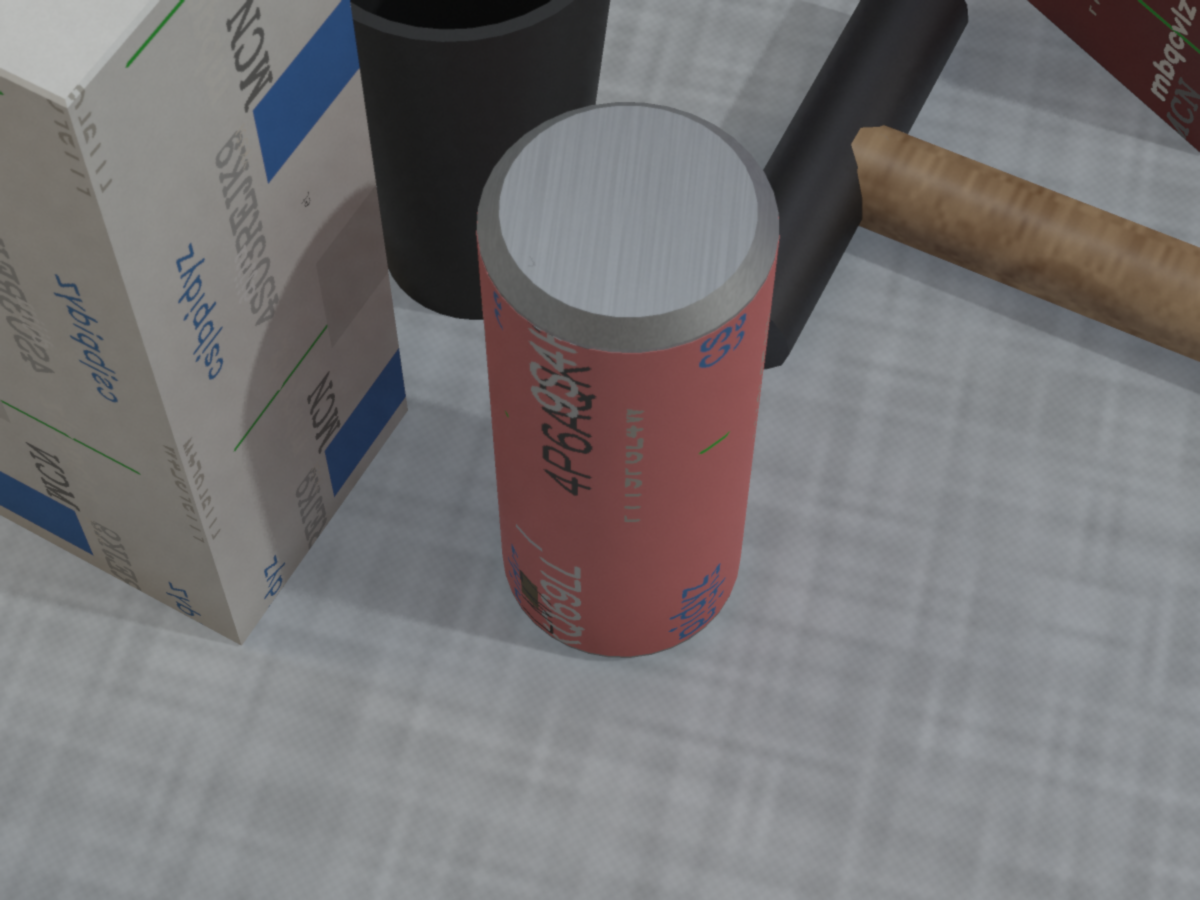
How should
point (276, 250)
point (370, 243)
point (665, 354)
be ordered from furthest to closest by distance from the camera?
point (370, 243)
point (276, 250)
point (665, 354)

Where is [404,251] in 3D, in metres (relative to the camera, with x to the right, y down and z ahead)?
(-0.045, -0.046, 0.524)

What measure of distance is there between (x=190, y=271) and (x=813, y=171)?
185 millimetres

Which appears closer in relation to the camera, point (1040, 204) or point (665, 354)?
point (665, 354)

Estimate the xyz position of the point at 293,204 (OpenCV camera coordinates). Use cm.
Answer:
(-5.7, -4.5, 42.2)

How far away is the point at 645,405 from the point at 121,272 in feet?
0.307

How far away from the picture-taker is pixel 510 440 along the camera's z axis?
1.431ft

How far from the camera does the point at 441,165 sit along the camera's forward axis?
481mm

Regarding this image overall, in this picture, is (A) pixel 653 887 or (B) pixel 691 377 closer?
(B) pixel 691 377

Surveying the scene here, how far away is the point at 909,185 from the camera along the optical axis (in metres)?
0.534

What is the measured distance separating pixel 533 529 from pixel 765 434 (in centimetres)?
8.9

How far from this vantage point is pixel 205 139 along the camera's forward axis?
38.0 centimetres

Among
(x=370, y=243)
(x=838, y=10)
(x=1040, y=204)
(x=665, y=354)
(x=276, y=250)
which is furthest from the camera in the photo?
(x=838, y=10)

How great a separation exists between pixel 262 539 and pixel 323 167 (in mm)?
94

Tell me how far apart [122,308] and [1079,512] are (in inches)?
9.24

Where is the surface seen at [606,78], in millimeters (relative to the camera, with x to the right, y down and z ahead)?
(2, -94, 580)

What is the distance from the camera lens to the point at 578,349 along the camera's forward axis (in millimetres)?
389

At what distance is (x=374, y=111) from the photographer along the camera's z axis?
0.471 metres

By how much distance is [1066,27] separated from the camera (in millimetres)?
584

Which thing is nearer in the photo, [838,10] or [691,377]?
[691,377]

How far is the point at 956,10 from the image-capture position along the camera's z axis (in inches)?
22.21

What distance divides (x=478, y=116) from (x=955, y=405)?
140mm

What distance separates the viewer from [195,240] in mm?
393
